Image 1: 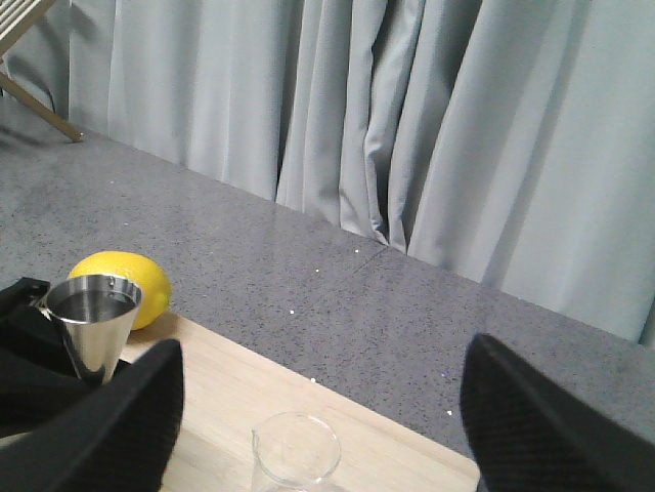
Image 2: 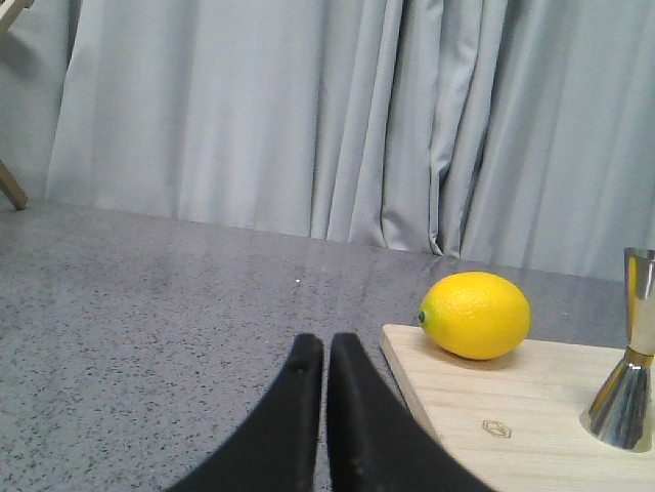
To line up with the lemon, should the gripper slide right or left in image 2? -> Right.
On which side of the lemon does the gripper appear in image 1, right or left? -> Right.
